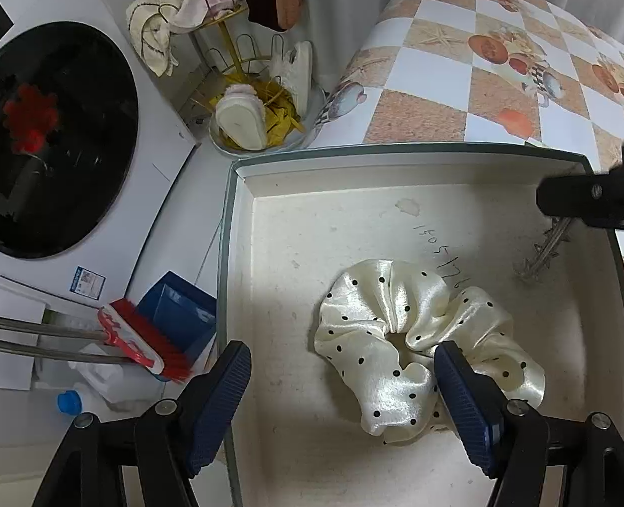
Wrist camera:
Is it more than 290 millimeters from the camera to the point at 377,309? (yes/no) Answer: No.
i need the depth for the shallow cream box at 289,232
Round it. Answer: 17 centimeters.
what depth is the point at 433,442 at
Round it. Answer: 12 centimeters.
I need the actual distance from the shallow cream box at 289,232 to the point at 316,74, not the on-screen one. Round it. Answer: 83 centimeters.
